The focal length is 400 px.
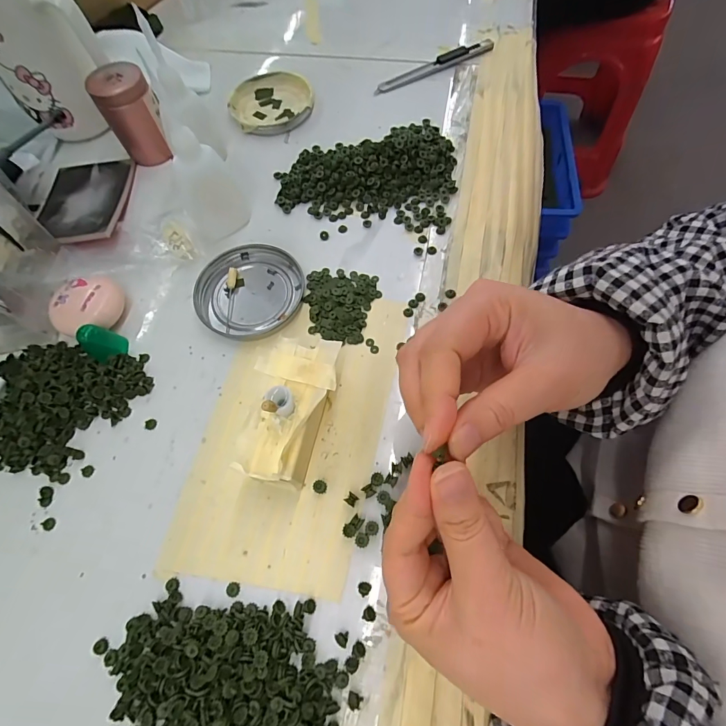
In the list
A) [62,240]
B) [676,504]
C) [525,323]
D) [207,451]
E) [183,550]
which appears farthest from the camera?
[62,240]

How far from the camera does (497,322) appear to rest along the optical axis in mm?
182

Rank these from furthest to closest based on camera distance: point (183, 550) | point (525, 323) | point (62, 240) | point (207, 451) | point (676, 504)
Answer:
point (62, 240) > point (207, 451) > point (183, 550) > point (676, 504) > point (525, 323)

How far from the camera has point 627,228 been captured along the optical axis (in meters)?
1.750

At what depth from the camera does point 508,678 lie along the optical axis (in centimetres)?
14.9

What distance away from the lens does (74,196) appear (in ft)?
1.125

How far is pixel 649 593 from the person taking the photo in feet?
0.697

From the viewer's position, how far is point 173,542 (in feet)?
0.767

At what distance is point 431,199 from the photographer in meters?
0.330

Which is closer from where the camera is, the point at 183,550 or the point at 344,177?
the point at 183,550

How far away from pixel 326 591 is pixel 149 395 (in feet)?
0.559

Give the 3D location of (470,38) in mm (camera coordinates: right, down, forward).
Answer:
(113, -340, 421)

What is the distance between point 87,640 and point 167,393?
0.141 meters

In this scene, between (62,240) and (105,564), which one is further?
(62,240)

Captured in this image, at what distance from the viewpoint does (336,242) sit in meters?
0.321

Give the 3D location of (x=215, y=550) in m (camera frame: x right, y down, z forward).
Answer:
(-0.085, 0.108, 0.231)

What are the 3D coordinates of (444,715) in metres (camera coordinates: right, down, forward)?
(0.039, 0.171, 0.195)

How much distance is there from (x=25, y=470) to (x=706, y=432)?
0.394 meters

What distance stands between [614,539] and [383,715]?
7.50 inches

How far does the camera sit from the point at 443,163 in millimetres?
338

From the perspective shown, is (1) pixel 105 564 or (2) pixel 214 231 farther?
(2) pixel 214 231

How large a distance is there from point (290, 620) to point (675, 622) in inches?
7.43

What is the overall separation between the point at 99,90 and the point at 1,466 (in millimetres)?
286
